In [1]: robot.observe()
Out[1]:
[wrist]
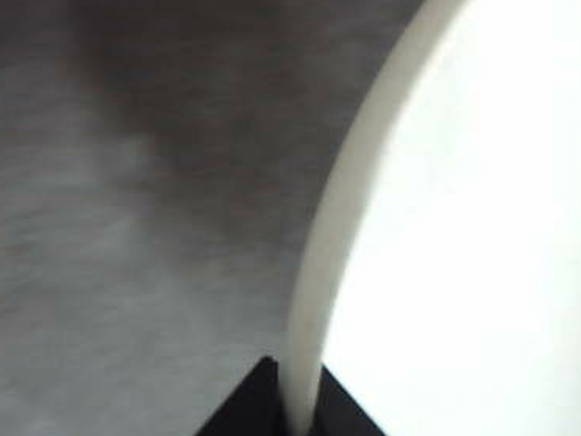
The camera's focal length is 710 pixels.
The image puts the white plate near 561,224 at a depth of 177 mm.
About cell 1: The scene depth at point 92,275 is 230 mm.
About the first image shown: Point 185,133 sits 238 mm from the camera.
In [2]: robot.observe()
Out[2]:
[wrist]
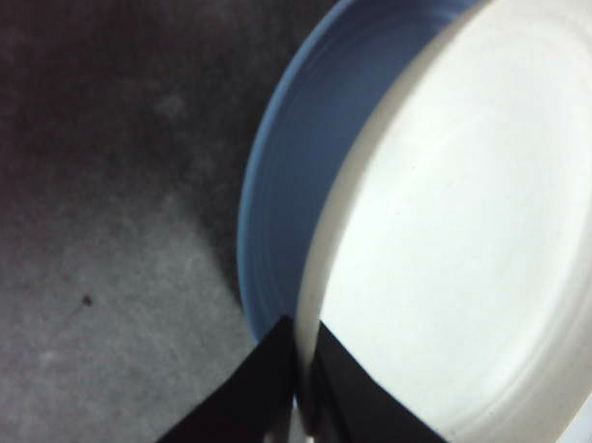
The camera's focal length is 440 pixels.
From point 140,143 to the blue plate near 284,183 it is 53 mm.
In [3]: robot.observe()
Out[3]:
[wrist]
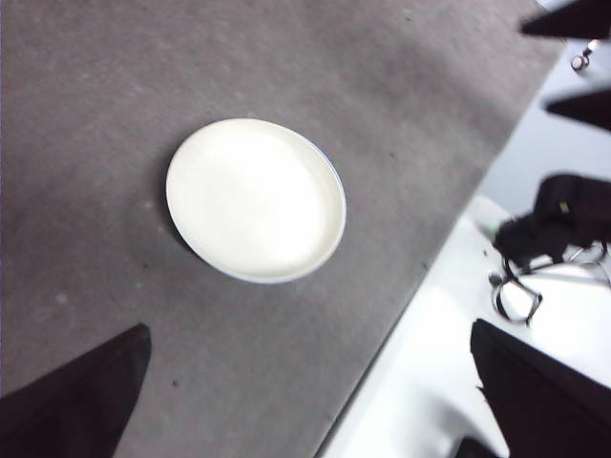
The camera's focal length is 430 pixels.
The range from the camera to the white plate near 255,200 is 506 mm.
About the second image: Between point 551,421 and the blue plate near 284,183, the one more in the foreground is the blue plate near 284,183.
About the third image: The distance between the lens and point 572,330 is 581 mm.
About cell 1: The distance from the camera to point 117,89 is 226 mm.
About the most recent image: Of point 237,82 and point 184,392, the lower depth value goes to point 184,392.
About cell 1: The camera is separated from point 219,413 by 101 mm.
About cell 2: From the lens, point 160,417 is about 172 mm away.
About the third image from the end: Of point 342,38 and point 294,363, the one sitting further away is point 342,38.
